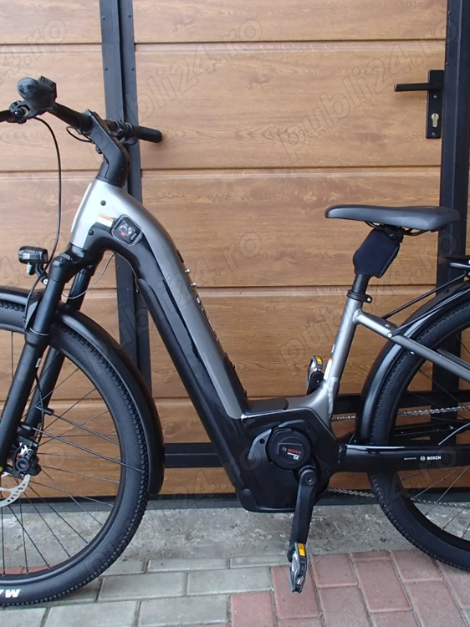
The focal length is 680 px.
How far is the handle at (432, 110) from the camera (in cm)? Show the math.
Endpoints: (430, 69), (430, 139)
True size ≈ 17.3 cm
Size in pixels = 139 - 69 = 70 px
Distance = focal length · true size / size in pixels = 680 · 17.3 / 70 = 168.1 cm
